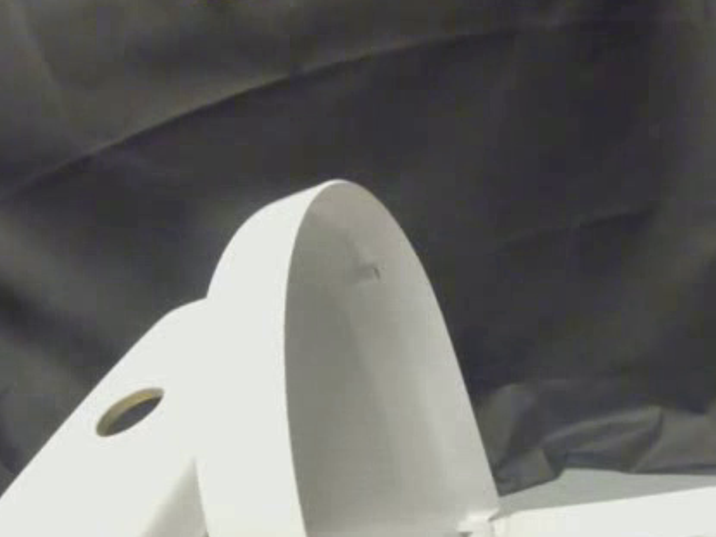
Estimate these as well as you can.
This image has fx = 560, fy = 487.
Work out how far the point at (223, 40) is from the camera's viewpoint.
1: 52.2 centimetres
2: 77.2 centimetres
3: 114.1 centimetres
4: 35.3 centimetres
2

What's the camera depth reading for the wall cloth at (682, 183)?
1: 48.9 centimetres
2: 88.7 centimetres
2

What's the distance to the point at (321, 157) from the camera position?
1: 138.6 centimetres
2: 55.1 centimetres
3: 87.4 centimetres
3

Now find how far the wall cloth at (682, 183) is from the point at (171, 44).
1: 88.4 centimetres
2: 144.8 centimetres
1

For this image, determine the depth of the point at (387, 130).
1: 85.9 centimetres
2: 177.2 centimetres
1

